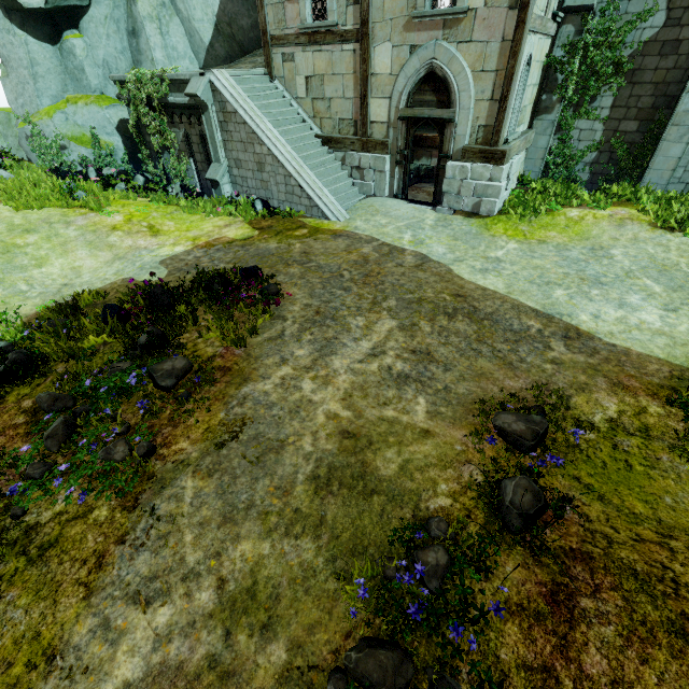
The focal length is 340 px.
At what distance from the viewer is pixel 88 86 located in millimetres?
15047

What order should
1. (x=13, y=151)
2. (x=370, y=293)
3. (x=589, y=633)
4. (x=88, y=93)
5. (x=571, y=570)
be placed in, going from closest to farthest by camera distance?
1. (x=589, y=633)
2. (x=571, y=570)
3. (x=370, y=293)
4. (x=88, y=93)
5. (x=13, y=151)

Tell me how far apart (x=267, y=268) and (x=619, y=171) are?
12251mm

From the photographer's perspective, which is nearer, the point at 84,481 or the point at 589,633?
the point at 589,633

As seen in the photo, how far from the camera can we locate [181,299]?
7.20 meters

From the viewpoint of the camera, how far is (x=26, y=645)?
2973mm

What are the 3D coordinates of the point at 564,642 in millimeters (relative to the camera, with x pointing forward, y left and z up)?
(2740, -1751, -2368)

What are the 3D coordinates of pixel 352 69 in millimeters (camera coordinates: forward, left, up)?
(10734, -252, 8571)

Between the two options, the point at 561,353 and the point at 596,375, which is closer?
the point at 596,375

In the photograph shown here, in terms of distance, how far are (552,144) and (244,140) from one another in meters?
10.8

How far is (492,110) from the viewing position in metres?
9.30

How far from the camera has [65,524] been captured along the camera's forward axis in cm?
376

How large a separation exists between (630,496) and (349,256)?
280 inches

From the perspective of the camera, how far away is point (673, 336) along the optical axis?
605cm

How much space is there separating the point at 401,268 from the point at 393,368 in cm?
351

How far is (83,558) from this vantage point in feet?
11.5

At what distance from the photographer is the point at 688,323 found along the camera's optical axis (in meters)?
6.31

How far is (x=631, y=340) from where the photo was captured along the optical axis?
6.08 metres

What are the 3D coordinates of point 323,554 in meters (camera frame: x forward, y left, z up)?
(3.46, 0.21, -2.12)

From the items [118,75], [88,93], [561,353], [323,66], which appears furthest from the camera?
[88,93]

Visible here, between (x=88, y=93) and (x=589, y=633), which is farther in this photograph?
(x=88, y=93)

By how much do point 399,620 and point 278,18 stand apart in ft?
51.1

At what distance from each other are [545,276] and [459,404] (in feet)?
15.2
